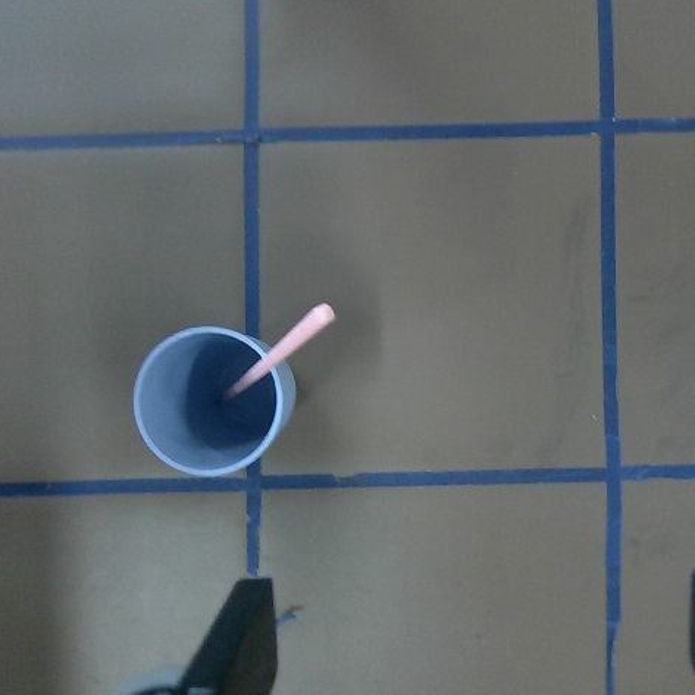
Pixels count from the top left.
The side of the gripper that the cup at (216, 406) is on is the left.
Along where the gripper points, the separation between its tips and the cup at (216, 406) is 304 mm.
